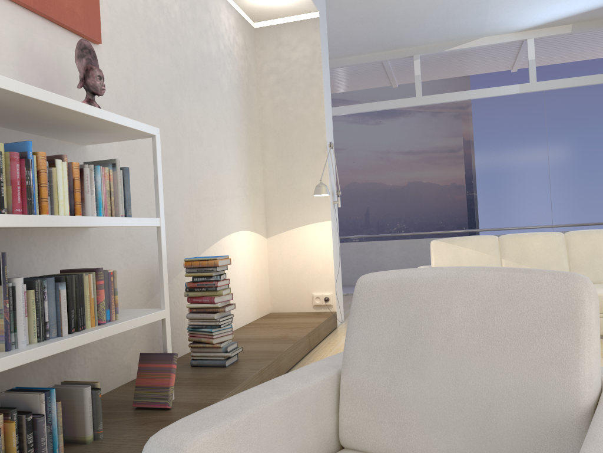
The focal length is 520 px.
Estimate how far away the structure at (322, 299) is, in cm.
534.0
